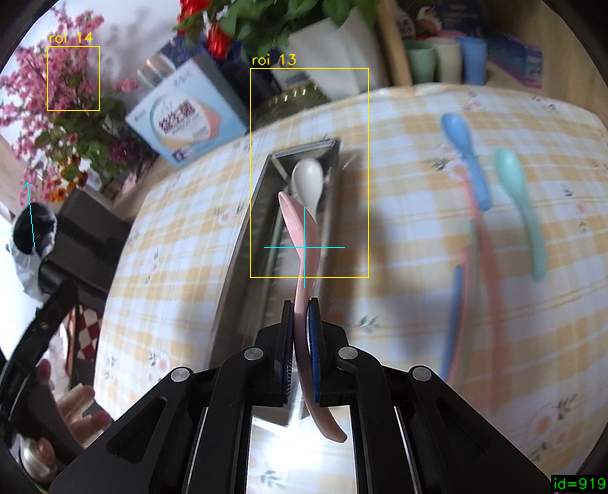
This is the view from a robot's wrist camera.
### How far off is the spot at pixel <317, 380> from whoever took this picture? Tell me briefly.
6.9cm from the camera.

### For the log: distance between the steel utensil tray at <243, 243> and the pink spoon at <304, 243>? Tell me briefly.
I get 11.6cm.

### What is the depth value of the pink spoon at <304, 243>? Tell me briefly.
Roughly 12.9cm.

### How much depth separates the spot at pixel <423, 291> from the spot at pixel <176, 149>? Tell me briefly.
About 36.5cm.

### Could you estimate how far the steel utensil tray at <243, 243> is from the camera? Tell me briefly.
It's 22.9cm away.

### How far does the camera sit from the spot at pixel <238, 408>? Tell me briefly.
Close to 5.3cm.

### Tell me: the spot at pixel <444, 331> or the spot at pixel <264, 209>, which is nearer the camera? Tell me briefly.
That would be the spot at pixel <444, 331>.

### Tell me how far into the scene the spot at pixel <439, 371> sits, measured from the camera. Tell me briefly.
I'd estimate 13.9cm.

